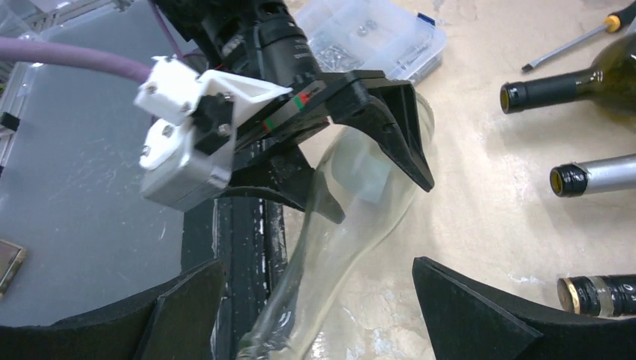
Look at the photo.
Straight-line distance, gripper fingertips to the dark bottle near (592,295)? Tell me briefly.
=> The dark bottle near (592,295) is 21.7 centimetres away.
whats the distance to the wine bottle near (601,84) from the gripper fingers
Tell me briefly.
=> Something like 31.3 centimetres.
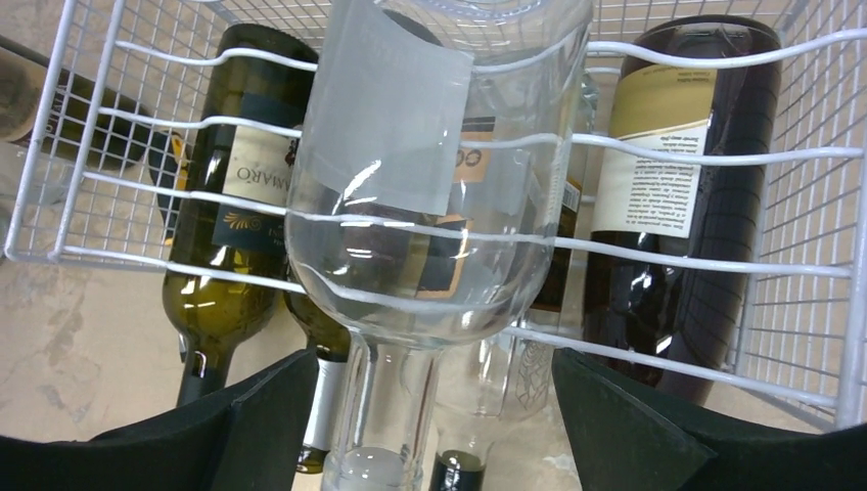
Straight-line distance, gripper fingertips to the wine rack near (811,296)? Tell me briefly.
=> The wine rack is 22.9 centimetres away.
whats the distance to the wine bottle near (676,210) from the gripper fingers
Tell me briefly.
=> Something like 12.9 centimetres.
